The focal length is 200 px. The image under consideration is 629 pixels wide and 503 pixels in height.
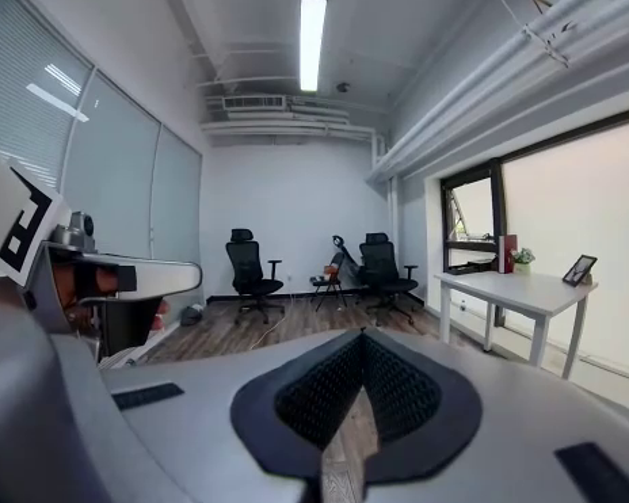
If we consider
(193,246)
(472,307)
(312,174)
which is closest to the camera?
(472,307)

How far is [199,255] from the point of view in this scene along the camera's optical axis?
10.579 feet

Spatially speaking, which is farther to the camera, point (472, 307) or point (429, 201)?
point (429, 201)

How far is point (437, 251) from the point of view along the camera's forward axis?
7.670 feet

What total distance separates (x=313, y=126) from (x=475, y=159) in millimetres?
2341

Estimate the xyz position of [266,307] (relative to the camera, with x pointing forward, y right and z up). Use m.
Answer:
(2.909, -0.681, -0.774)

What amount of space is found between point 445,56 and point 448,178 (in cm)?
147.7

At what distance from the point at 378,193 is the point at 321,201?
0.988 m

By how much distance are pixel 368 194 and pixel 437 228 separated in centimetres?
136.3

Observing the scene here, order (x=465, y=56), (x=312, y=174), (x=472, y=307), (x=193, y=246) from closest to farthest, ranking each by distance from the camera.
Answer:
1. (x=465, y=56)
2. (x=472, y=307)
3. (x=193, y=246)
4. (x=312, y=174)

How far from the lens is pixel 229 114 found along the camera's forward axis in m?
2.596

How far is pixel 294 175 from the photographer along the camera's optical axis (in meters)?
3.267

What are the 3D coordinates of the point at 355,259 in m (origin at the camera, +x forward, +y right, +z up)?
(3.358, 0.677, -0.142)

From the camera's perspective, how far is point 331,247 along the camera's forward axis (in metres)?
3.341

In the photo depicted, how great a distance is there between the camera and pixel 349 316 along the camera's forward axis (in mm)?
2588

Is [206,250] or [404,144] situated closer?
[404,144]

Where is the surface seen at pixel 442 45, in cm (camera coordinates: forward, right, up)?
(122.3, 120.2, 215.0)

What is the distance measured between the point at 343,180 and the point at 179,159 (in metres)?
2.441

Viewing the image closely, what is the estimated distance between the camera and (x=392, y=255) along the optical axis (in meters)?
2.734

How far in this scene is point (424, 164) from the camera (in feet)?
7.305

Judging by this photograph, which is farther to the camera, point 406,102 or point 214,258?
point 214,258

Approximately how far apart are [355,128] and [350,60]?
100.5 cm

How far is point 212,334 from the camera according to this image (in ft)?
7.622
